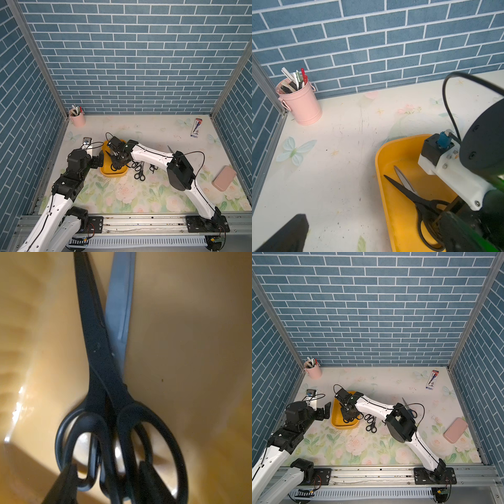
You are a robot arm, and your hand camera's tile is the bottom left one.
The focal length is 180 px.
> Tell me how much farther the gripper must advance to line up with the scissors @ (102, 359). (Unit: cm)
Estimated 4.2 cm.
> Move the jaws to point at the scissors @ (102, 359): how far each way? (Unit: cm)
Correction is 0.2 cm to the left and 4.3 cm up.
